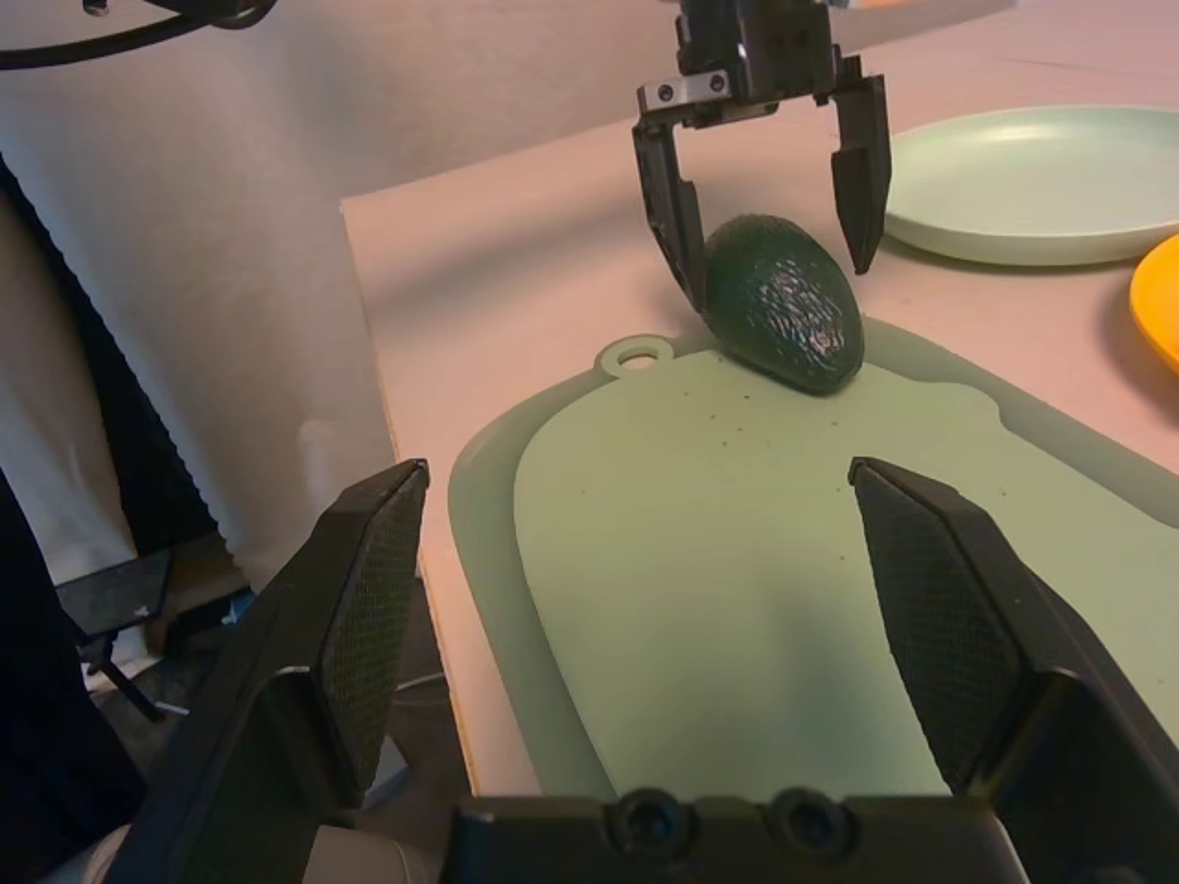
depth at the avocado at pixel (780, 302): 303 millimeters
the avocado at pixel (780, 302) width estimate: 58 millimeters
